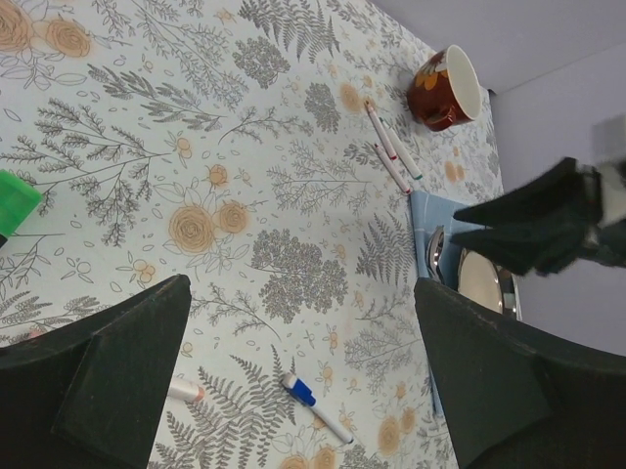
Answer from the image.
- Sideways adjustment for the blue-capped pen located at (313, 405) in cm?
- right: 0.9cm
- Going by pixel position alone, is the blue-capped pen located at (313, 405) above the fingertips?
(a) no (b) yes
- a
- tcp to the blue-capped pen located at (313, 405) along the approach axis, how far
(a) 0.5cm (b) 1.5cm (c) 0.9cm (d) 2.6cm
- d
